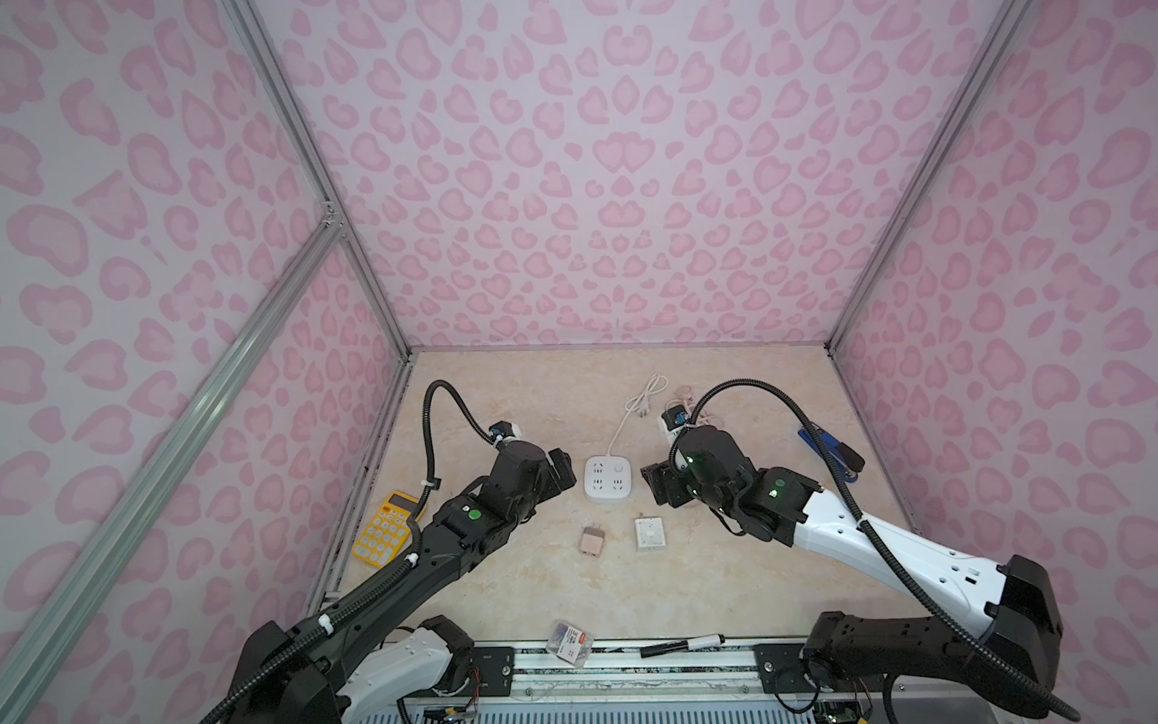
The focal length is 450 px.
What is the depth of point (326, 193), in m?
0.90
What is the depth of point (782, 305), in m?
1.18
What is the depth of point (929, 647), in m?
0.50
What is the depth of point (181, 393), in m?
0.62
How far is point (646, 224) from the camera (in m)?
1.00
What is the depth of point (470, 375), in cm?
118.7
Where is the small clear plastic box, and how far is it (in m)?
(567, 641), 0.757 m
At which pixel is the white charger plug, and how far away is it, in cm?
(650, 531), 87.6 cm
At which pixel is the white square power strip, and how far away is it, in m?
(607, 478), 0.951 m
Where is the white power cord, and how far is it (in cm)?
(634, 403), 109.4 cm
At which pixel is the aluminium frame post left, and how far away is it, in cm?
(322, 188), 89.2 cm
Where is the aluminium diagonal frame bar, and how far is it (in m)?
(136, 495), 0.532 m
